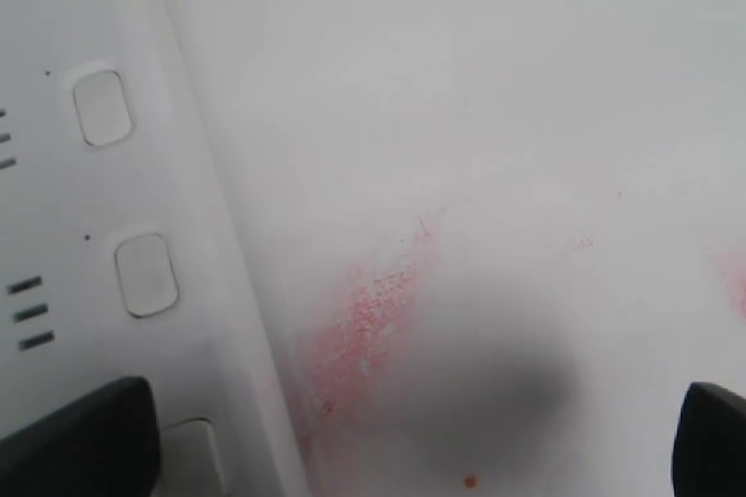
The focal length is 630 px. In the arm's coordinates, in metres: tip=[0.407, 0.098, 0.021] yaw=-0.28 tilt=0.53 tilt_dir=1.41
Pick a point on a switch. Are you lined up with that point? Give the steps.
Switch: pixel (194, 464)
Going straight down, the gripper lands at: (421, 442)
Error right in the picture: about -0.043 m
Error up in the picture: about -0.003 m
Picture right, in the arm's axes = (cos(yaw), sin(yaw)) = (cos(-0.28), sin(-0.28)) = (0.961, -0.276)
Picture up, in the arm's axes = (-sin(yaw), cos(yaw)) = (0.276, 0.961)
Move = error right * picture right + error up * picture up = -0.043 * (0.961, -0.276) + (-0.003) * (0.276, 0.961) = (-0.042, 0.009) m
Target = tip + move = (0.407, 0.098) + (-0.042, 0.009) = (0.365, 0.107) m
Distance to move = sqrt((-0.042)^2 + 0.009^2) = 0.043 m
Lined up (within 0.02 m)? 0.043 >= 0.02, so no
